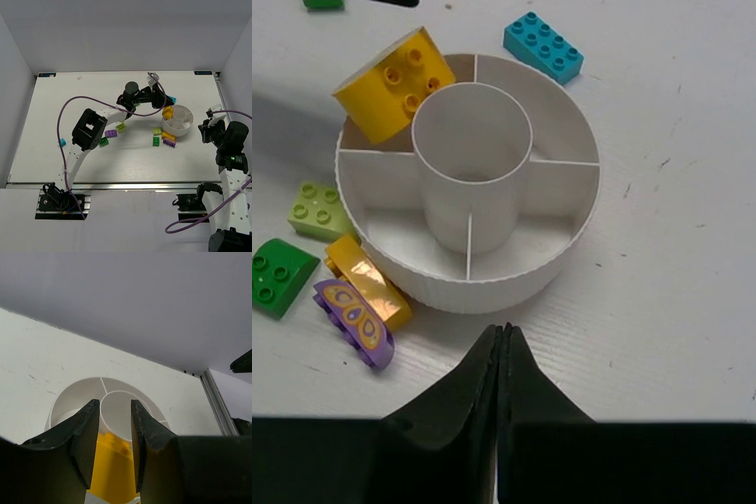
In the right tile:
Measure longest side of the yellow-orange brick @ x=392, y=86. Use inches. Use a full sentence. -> End to end, the yellow-orange brick @ x=392, y=86 spans about 2 inches.
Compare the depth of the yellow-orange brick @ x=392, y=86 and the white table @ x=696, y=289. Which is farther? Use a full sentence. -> Comparing the white table @ x=696, y=289 and the yellow-orange brick @ x=392, y=86, the more distant object is the white table.
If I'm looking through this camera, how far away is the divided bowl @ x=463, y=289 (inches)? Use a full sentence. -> The depth at the divided bowl @ x=463, y=289 is 10 inches.
